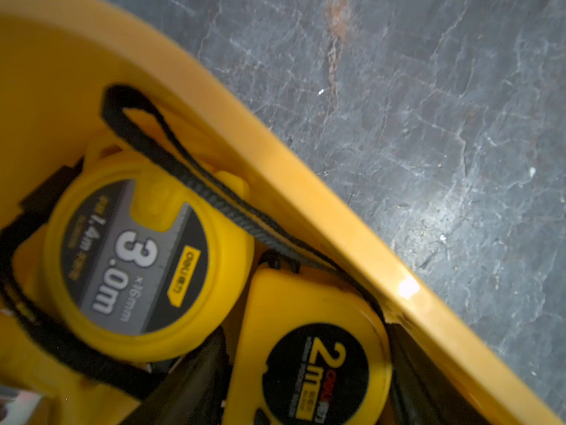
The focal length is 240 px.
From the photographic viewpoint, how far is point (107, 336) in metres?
0.070

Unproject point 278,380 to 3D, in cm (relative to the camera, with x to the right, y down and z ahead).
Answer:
(-0.1, 4.9, 7.5)

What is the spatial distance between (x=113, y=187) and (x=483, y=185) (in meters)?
0.144

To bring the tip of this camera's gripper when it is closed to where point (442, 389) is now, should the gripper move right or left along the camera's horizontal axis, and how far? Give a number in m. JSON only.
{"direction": "right", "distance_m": 0.035}

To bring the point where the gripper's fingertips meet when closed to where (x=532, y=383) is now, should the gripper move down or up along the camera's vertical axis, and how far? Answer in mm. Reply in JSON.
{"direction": "down", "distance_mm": 32}

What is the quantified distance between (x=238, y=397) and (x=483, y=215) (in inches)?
4.83

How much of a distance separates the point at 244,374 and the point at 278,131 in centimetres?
8.4

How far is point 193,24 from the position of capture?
0.097 meters

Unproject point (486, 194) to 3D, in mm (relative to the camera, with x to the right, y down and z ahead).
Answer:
(95, -8, 103)

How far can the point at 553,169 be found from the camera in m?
0.102

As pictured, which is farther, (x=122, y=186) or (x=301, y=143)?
(x=301, y=143)

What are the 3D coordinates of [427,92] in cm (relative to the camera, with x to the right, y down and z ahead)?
(6.5, -5.0, 10.0)

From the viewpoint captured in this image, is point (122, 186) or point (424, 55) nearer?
point (122, 186)

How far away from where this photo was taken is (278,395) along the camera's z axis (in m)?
0.075

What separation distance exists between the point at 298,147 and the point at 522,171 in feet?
0.350

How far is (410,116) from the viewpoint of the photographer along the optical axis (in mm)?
100

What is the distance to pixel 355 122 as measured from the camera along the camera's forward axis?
0.101m

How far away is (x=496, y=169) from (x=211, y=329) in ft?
0.442

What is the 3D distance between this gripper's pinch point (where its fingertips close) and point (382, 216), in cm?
6.0

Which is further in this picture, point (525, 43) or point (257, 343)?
point (525, 43)

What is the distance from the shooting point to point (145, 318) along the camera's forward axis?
0.070 meters

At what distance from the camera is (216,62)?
0.099 meters

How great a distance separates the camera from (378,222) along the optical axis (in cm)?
10.4

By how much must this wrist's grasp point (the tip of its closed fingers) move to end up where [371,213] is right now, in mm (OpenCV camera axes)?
(32, -48, 7)

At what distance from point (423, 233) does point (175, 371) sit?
0.107 m
